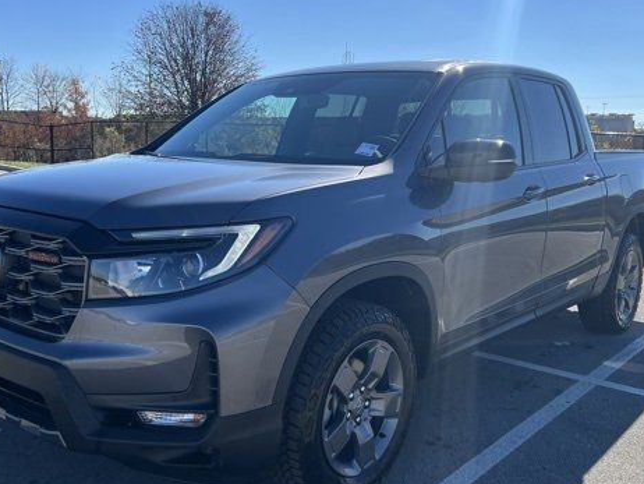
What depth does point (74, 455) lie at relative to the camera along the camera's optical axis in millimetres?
3324

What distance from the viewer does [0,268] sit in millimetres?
2672

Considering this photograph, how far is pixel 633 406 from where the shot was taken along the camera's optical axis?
422 cm

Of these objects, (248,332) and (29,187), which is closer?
(248,332)

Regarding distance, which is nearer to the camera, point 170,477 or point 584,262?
point 170,477

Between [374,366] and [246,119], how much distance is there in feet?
5.67

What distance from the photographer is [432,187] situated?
323 cm

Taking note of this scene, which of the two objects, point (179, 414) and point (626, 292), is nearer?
point (179, 414)

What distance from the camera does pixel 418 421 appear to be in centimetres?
388

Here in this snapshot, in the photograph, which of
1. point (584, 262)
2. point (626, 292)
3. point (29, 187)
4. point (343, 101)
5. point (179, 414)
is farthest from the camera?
point (626, 292)

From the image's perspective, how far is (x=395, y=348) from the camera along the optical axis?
3.07m

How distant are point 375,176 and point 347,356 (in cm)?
78

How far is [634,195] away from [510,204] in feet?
7.20

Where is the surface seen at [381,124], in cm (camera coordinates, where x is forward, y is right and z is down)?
(349, 29, -58)

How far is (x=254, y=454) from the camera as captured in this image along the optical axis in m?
2.48

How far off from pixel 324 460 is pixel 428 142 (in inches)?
60.6

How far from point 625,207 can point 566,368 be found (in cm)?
134

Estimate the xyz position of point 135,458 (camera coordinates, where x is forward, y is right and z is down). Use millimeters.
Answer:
(2370, -637, 739)

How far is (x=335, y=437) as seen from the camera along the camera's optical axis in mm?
2860

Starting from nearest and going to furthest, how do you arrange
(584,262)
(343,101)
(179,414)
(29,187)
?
(179,414)
(29,187)
(343,101)
(584,262)

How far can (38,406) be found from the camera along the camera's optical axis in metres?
2.53

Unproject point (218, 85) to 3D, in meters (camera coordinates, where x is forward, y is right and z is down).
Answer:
(27.35, -4.09, -6.14)

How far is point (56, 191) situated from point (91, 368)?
2.56ft
